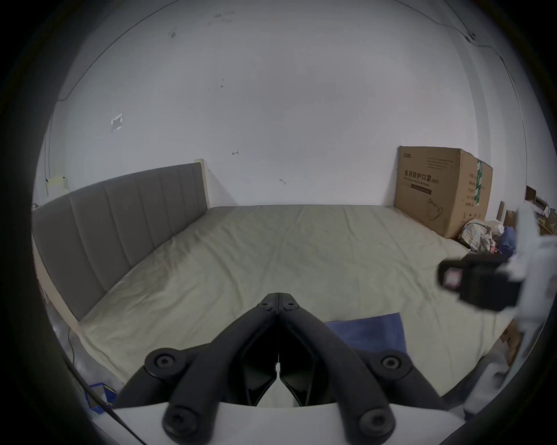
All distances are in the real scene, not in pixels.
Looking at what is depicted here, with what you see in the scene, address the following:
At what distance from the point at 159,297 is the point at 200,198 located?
0.843 metres

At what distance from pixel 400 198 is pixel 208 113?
1.621 meters

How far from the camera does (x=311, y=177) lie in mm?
1137

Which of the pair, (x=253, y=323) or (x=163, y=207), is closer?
(x=253, y=323)

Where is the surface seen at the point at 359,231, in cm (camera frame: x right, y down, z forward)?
(38.5, 4.1, 72.7)

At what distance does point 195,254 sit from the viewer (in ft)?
1.915

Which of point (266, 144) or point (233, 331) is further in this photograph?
point (266, 144)

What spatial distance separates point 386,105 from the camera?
86.2 cm

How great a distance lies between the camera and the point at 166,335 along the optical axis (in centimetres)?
25.6

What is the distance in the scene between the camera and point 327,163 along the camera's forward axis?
1094 mm

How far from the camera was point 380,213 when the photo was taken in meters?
0.958

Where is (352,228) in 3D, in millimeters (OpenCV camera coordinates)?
(368, 29, 764)

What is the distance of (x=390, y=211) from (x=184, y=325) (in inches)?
51.60

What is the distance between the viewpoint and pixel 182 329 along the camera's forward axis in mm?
281

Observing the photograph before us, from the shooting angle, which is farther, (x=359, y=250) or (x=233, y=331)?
(x=359, y=250)

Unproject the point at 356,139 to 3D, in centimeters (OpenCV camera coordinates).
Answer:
(56.4, -60.3, 100.7)

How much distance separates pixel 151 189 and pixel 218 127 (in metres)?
0.715

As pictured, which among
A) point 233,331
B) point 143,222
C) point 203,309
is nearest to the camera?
point 233,331

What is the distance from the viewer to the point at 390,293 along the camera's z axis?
355mm

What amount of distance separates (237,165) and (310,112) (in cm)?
65.2

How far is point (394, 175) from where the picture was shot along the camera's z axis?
42.22 inches

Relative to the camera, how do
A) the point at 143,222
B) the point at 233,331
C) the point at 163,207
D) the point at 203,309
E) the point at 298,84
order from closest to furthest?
the point at 233,331 → the point at 203,309 → the point at 143,222 → the point at 163,207 → the point at 298,84

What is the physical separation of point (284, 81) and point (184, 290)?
4.342ft
